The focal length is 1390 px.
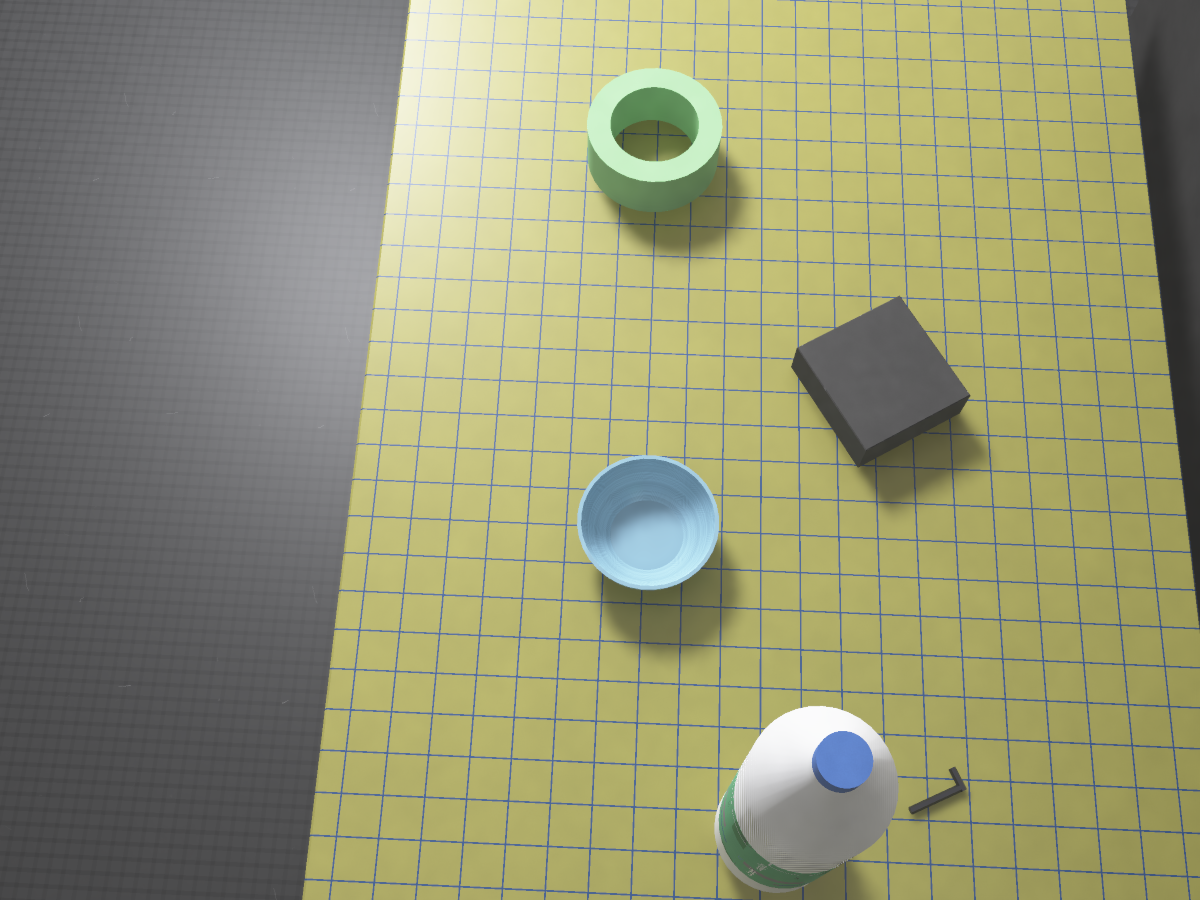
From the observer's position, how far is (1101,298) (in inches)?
46.58

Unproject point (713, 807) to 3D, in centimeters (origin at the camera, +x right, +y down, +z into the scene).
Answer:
(8.4, 26.3, 102.5)

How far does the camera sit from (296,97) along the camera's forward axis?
2.015 meters

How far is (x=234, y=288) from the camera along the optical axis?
1.898m

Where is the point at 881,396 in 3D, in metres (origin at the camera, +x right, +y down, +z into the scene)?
(0.224, -0.043, 1.107)

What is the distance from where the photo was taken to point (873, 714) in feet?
3.448

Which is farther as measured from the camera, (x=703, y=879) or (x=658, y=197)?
(x=658, y=197)

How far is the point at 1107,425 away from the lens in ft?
3.739

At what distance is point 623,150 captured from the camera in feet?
3.874

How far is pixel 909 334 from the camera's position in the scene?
112.8cm

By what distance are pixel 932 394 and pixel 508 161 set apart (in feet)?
1.390

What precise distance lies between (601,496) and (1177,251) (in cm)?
62.3

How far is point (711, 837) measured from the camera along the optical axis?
1.017 m

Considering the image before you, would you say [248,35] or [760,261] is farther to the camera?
[248,35]

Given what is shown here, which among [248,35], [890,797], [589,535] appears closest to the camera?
[890,797]

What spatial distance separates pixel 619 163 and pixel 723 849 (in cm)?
56.3

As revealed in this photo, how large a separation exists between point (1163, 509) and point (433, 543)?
1.911ft
